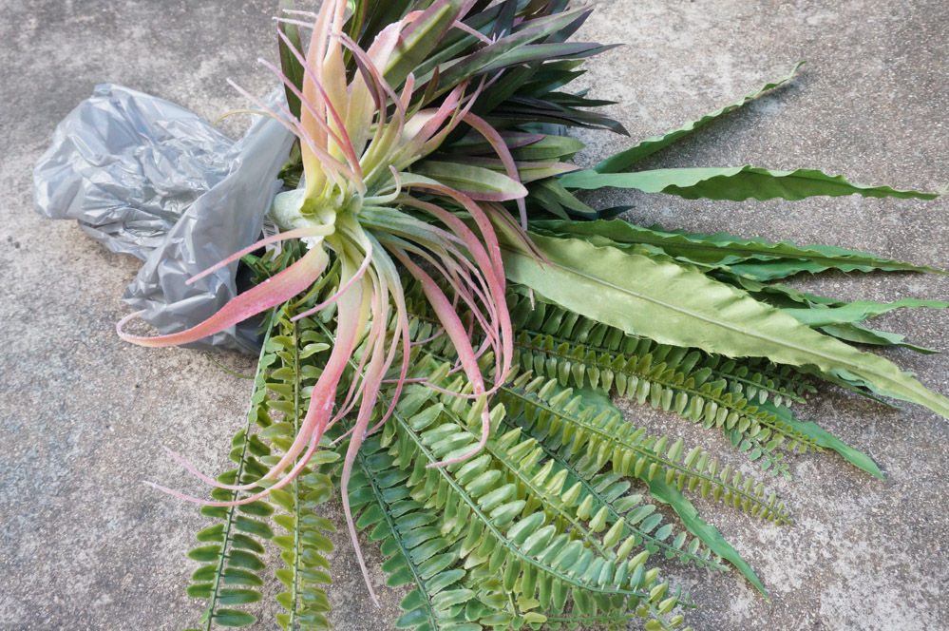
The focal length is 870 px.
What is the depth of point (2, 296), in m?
0.600
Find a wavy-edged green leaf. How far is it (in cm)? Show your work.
Position in the image: (734, 182)
Opposite edges: (560, 180), (939, 194)
Apparent size = sqrt((939 - 560)**2 + (194 - 180)**2) = 379 px
Physical size ~ 25.0 cm
Distance from the camera = focal length * physical size / apparent size = 870 * 25.0 / 379 = 57.4 cm
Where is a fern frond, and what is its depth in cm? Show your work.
Position in the image: (646, 378)
Opposite edges: (415, 301), (820, 447)
Apparent size = sqrt((820 - 415)**2 + (447 - 301)**2) = 431 px
Physical size ~ 27.8 cm
Distance from the camera = focal length * physical size / apparent size = 870 * 27.8 / 431 = 56.1 cm
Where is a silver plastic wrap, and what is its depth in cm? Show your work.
Position in the image: (164, 199)
Opposite edges: (77, 107), (256, 347)
Apparent size = sqrt((256 - 77)**2 + (347 - 107)**2) = 299 px
Physical size ~ 20.2 cm
Distance from the camera = focal length * physical size / apparent size = 870 * 20.2 / 299 = 58.8 cm
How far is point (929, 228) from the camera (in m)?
0.639
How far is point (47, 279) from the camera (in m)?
0.609
